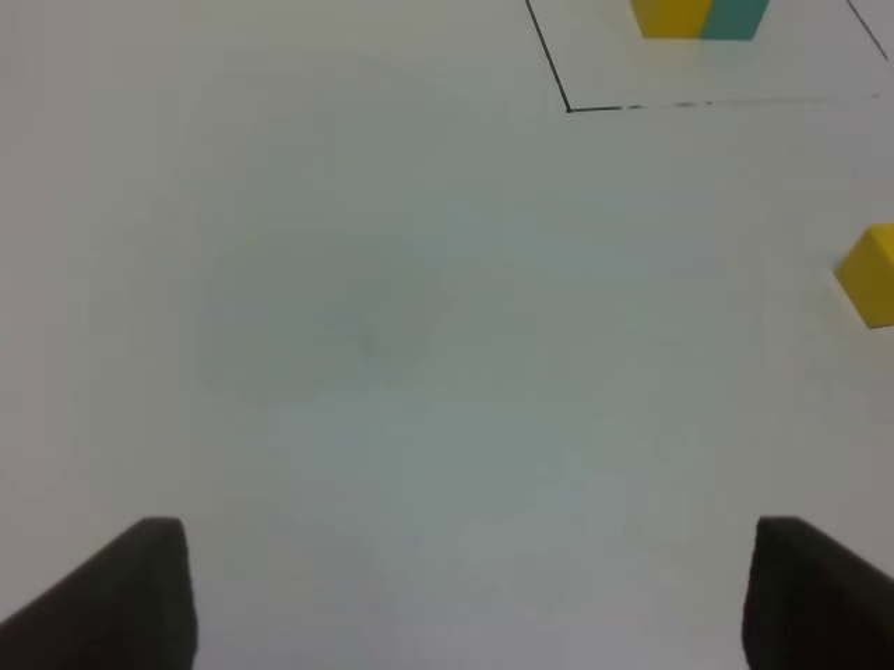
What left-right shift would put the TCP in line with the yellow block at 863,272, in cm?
right: 20.7
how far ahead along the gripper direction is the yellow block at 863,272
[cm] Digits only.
31.1
